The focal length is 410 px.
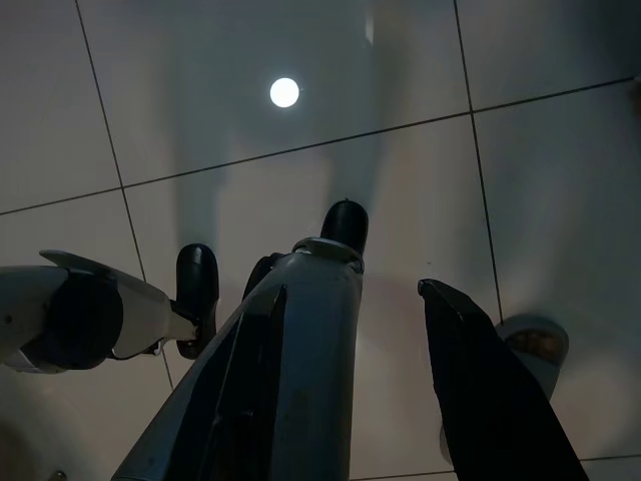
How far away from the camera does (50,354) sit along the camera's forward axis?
1.039ft

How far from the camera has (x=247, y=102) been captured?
0.612 meters

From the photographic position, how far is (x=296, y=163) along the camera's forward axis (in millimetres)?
614

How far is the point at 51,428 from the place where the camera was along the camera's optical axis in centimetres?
79.2

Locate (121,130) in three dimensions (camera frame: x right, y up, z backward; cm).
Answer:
(-32.0, 16.6, -65.1)

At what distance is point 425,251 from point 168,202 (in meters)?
0.412

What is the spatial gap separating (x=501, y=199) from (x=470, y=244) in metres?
0.076

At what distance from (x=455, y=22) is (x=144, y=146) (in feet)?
1.642

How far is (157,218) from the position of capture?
2.176ft

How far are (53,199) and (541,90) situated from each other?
78.4 cm

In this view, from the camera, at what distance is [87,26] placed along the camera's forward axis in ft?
2.081

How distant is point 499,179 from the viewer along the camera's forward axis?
0.577 m

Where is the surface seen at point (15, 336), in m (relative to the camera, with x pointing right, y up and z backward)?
(-0.218, -0.073, -0.288)

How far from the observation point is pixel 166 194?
0.655 metres

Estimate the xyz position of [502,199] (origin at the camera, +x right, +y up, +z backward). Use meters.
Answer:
(0.261, 0.049, -0.580)

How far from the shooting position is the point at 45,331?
0.314 meters

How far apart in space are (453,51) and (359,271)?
41.4cm

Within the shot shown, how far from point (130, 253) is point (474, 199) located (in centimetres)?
55.5
